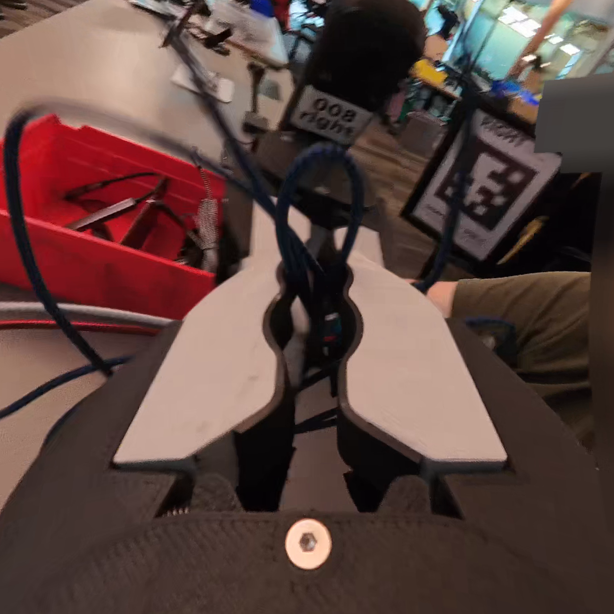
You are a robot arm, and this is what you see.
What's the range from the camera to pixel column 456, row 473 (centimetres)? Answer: Close to 6.4 cm.
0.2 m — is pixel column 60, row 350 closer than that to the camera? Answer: no
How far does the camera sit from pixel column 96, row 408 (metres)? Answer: 0.076 m or so.
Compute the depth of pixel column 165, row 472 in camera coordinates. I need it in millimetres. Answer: About 66 mm from the camera.
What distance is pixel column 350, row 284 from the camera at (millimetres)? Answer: That's 112 mm.
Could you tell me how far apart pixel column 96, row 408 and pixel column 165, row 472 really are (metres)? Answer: About 0.021 m, straight-line.
